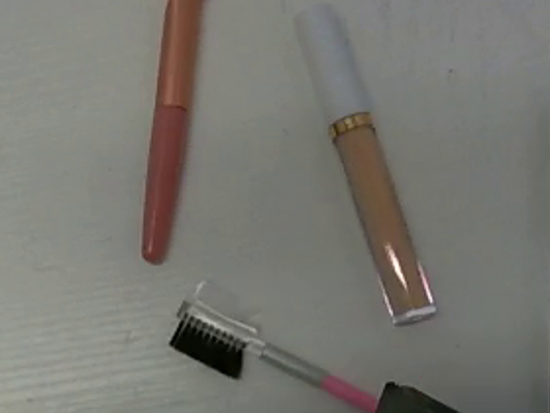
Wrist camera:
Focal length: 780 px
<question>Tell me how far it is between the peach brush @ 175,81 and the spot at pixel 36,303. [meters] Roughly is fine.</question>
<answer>Approximately 0.08m.</answer>
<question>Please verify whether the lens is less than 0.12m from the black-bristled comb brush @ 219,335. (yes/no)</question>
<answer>no</answer>
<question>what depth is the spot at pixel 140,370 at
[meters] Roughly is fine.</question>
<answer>Approximately 0.24m.</answer>
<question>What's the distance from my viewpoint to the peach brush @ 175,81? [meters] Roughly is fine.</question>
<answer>It's roughly 0.25m from the lens.</answer>
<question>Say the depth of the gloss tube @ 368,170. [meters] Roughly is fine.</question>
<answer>The camera is 0.25m from the gloss tube @ 368,170.</answer>
